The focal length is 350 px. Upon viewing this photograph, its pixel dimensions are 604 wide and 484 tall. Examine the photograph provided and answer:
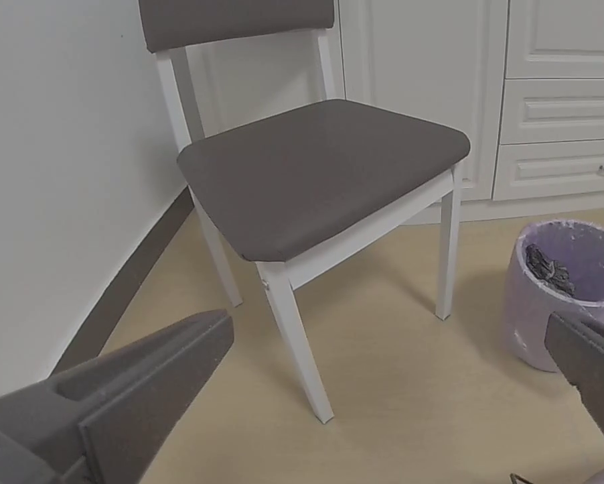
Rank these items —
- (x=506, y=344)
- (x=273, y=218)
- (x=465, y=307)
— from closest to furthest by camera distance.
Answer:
(x=273, y=218)
(x=506, y=344)
(x=465, y=307)

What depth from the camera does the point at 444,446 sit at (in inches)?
21.48

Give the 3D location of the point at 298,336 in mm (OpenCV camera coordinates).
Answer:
(-7, 126, 476)

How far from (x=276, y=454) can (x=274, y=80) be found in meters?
0.780

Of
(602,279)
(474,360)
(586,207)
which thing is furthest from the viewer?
(586,207)

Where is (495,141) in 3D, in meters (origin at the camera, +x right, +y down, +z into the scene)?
(0.500, -0.246, 0.782)

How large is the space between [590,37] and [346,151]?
71.4 cm

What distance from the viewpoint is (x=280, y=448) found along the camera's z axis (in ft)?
2.020

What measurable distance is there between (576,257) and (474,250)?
0.343 m

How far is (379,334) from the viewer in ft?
2.477

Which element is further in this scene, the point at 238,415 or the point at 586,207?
the point at 586,207

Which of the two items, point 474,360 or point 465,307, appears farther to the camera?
point 465,307

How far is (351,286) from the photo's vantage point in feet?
2.890

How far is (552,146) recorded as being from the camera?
75.5 cm

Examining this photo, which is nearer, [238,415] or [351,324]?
[238,415]

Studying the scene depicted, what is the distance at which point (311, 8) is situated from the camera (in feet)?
1.960

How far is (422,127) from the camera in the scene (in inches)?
20.72

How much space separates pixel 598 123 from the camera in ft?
2.232

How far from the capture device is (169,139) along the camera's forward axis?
1.123 m

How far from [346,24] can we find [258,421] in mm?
837

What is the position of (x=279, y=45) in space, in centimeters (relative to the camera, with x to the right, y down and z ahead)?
(-6.9, -44.3, 72.8)

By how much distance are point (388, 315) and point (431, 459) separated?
32.6cm

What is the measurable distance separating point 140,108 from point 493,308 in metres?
1.088
